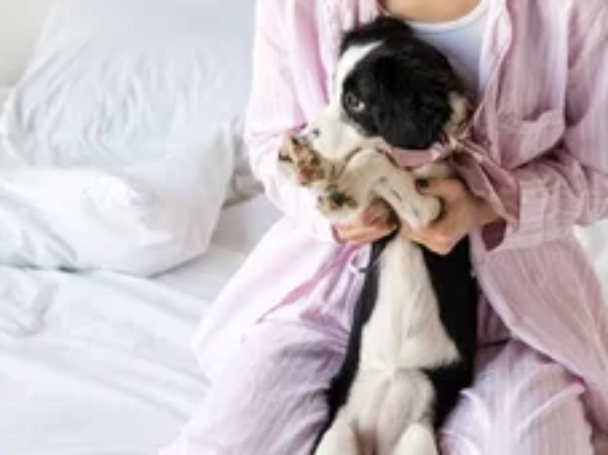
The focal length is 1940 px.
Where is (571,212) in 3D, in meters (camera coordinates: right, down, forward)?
(0.26, -0.01, 1.87)

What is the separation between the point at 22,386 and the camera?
6.98 feet

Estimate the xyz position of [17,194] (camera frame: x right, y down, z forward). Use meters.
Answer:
(-0.36, -0.04, 2.48)

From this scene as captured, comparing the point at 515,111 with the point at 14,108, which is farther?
the point at 14,108

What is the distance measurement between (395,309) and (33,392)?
0.50 meters

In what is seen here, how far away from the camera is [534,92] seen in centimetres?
187

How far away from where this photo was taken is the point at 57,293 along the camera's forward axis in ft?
7.73

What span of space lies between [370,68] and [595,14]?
28 centimetres

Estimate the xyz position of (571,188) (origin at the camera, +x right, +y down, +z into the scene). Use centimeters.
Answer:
(26, -4, 187)

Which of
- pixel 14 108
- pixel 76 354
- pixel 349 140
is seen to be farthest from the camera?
pixel 14 108

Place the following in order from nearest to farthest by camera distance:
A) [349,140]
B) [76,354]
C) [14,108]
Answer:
[349,140]
[76,354]
[14,108]

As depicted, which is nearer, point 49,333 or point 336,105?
point 336,105

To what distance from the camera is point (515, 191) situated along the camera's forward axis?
1.82 metres

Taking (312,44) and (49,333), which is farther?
(49,333)

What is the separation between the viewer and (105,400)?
2.08m

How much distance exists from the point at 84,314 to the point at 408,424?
605mm

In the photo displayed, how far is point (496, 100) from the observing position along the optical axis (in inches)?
72.6

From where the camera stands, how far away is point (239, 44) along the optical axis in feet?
8.79

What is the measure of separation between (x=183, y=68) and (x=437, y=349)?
0.97 m

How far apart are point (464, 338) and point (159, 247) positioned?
2.09ft

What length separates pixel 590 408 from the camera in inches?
75.4

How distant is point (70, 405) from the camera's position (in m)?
2.08

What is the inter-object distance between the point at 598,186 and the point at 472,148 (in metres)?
0.18
